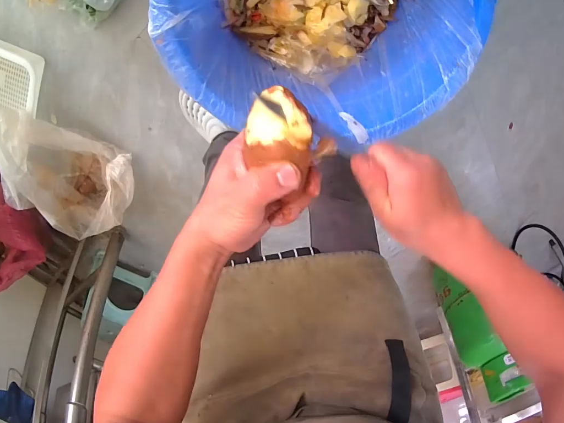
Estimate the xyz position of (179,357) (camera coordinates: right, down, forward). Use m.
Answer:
(-0.096, 0.132, 0.280)

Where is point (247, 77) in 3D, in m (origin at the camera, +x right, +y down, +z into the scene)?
(-0.054, -0.196, 0.472)

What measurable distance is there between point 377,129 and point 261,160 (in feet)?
0.835

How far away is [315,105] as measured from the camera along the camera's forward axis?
1.651ft

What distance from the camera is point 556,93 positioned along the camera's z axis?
80.5 centimetres

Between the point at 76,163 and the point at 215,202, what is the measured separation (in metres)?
0.872

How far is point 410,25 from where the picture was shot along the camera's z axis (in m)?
0.464

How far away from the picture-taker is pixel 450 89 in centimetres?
39.1

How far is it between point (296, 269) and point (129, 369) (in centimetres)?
29.5

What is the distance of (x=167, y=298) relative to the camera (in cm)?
27.4

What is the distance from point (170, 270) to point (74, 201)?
83.4cm

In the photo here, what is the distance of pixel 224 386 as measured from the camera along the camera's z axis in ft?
1.329

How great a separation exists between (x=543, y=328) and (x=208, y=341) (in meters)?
0.404

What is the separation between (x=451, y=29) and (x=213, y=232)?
40.6 cm

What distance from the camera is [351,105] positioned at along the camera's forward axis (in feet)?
1.596

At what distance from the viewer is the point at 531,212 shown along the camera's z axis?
122.1 cm

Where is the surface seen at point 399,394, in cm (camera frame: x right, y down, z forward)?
(14.6, 23.8, 37.5)

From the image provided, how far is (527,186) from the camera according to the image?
1112 millimetres
